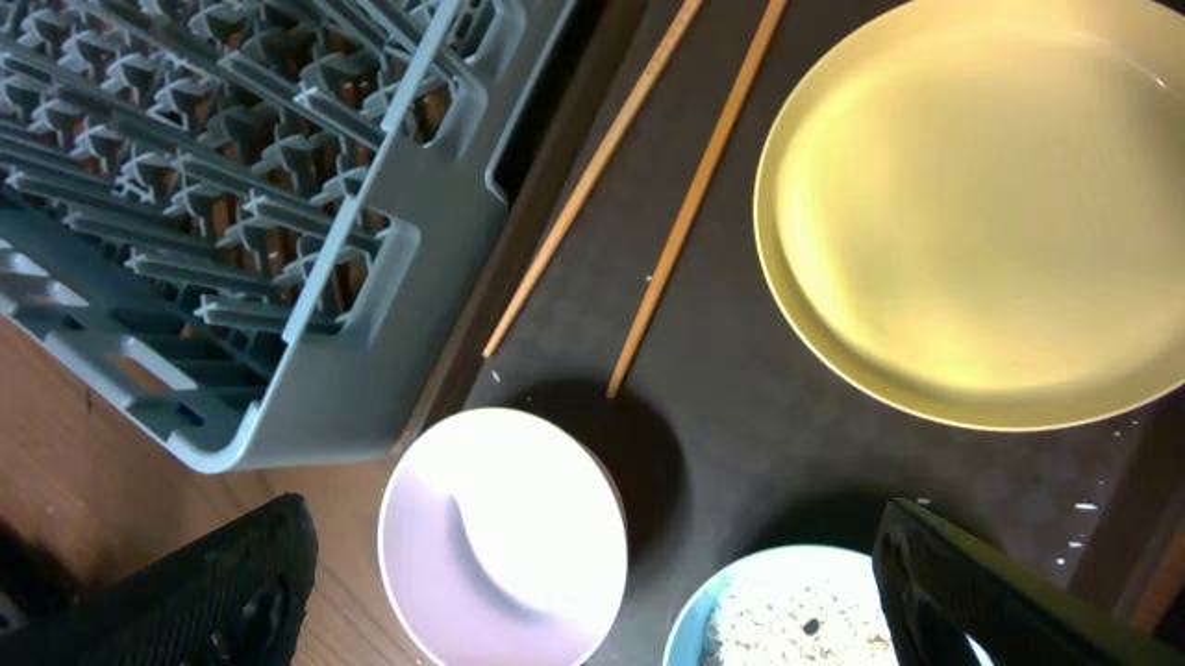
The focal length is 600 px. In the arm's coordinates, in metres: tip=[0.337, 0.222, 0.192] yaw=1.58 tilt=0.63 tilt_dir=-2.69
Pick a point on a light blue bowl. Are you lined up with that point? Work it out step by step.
Light blue bowl: pixel (797, 620)
Going straight down, the gripper lands at: (715, 457)
Offset right in the image ≈ 0.034 m
Offset up in the image ≈ -0.068 m
Image right, in the arm's axes = (cos(yaw), sin(yaw)) = (cos(1.58), sin(1.58)) = (-0.009, 1.000)
Image up, in the arm's axes = (-sin(yaw), cos(yaw)) = (-1.000, -0.009)
Move = offset right × image right + offset up × image up = 0.034 × (-0.009, 1.000) + (-0.068) × (-1.000, -0.009) = (0.068, 0.035) m
Target = tip + move = (0.337, 0.222) + (0.068, 0.035) = (0.405, 0.257) m
Length of the move = √(0.068² + 0.035²) = 0.076 m
Lined up (within 0.02 m)? 0.076 ≥ 0.02, so no
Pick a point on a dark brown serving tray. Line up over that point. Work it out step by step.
Dark brown serving tray: pixel (743, 426)
Going straight down, the gripper lands at: (715, 457)
Offset right in the image ≈ 0.013 m
Offset up in the image ≈ 0.014 m
Image right, in the arm's axes = (cos(yaw), sin(yaw)) = (cos(1.58), sin(1.58)) = (-0.009, 1.000)
Image up, in the arm's axes = (-sin(yaw), cos(yaw)) = (-1.000, -0.009)
Move = offset right × image right + offset up × image up = 0.013 × (-0.009, 1.000) + 0.014 × (-1.000, -0.009) = (-0.014, 0.013) m
Target = tip + move = (0.337, 0.222) + (-0.014, 0.013) = (0.323, 0.235) m
Length of the move = √((-0.014)² + 0.013²) = 0.019 m
Lined up before the move (within 0.02 m)? 0.019 < 0.02, so yes
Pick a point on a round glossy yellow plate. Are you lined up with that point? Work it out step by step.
Round glossy yellow plate: pixel (980, 204)
Going straight down, the gripper lands at: (715, 457)
Offset right in the image ≈ 0.115 m
Offset up in the image ≈ 0.109 m
Image right, in the arm's axes = (cos(yaw), sin(yaw)) = (cos(1.58), sin(1.58)) = (-0.009, 1.000)
Image up, in the arm's axes = (-sin(yaw), cos(yaw)) = (-1.000, -0.009)
Move = offset right × image right + offset up × image up = 0.115 × (-0.009, 1.000) + 0.109 × (-1.000, -0.009) = (-0.110, 0.114) m
Target = tip + move = (0.337, 0.222) + (-0.110, 0.114) = (0.227, 0.336) m
Length of the move = √((-0.110)² + 0.114²) = 0.158 m
Lined up (within 0.02 m)? 0.158 ≥ 0.02, so no
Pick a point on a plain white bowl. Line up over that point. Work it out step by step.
Plain white bowl: pixel (500, 537)
Going straight down, the gripper lands at: (715, 457)
Offset right in the image ≈ -0.107 m
Offset up in the image ≈ -0.043 m
Image right, in the arm's axes = (cos(yaw), sin(yaw)) = (cos(1.58), sin(1.58)) = (-0.009, 1.000)
Image up, in the arm's axes = (-sin(yaw), cos(yaw)) = (-1.000, -0.009)
Move = offset right × image right + offset up × image up = -0.107 × (-0.009, 1.000) + (-0.043) × (-1.000, -0.009) = (0.044, -0.107) m
Target = tip + move = (0.337, 0.222) + (0.044, -0.107) = (0.381, 0.115) m
Length of the move = √(0.044² + (-0.107)²) = 0.116 m
Lined up before the move (within 0.02 m)? 0.116 ≥ 0.02, so no
